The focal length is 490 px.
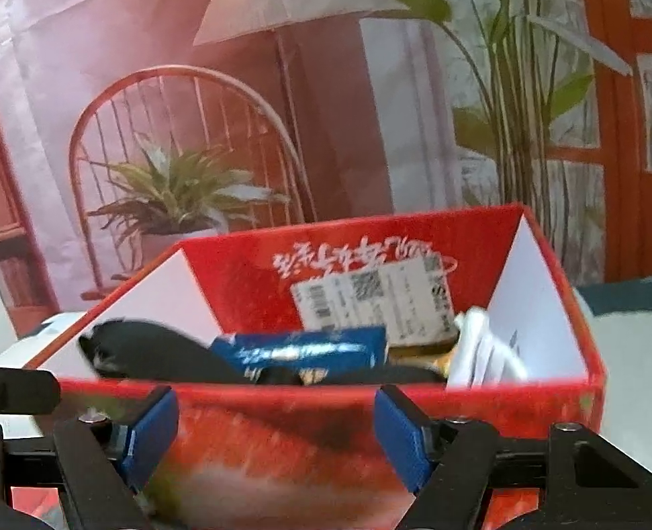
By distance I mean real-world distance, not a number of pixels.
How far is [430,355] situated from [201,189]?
429 mm

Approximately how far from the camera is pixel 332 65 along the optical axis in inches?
22.99

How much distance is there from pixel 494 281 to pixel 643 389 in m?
0.149

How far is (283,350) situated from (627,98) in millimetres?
497

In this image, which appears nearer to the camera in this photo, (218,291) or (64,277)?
(218,291)

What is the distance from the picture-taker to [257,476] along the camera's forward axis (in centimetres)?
21.7

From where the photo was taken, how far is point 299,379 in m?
0.323

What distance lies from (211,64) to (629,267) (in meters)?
0.609

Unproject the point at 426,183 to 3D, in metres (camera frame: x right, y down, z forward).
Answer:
(0.127, -0.102, 0.621)

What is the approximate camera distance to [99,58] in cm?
64.8

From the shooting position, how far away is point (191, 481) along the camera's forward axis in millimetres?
232

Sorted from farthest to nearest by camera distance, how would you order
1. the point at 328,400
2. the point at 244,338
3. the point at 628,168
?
the point at 628,168, the point at 244,338, the point at 328,400

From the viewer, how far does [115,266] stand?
0.796 meters

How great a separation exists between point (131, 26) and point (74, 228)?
0.362 meters

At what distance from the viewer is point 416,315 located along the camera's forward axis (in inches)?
15.93

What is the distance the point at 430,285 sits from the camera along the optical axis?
394mm

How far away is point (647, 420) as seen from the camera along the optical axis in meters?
0.287

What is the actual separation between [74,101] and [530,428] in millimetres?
763

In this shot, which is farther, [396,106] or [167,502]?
[396,106]

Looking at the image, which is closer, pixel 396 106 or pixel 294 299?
pixel 294 299

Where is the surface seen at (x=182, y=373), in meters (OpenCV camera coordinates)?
(-0.085, 0.065, 0.288)

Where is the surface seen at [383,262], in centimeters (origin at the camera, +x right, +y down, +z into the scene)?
(4.5, -0.2, 39.7)

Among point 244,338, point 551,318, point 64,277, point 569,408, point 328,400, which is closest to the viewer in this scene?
point 569,408
